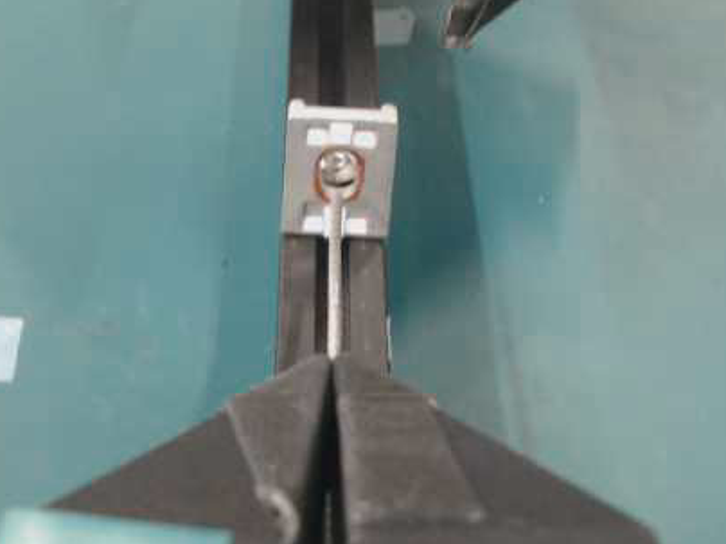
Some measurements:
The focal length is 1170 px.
<question>point x=581, y=67 further than 10cm from cam</question>
<answer>yes</answer>
<question>Point x=667, y=435: less than 40cm from camera?</question>
<answer>yes</answer>
<question>Where along the depth axis is point x=146, y=307, counting from the camera (cm)?</question>
<answer>25.2</answer>
<question>Which has the lower depth value, point x=85, y=237 or point x=218, y=4?</question>
<answer>point x=85, y=237</answer>
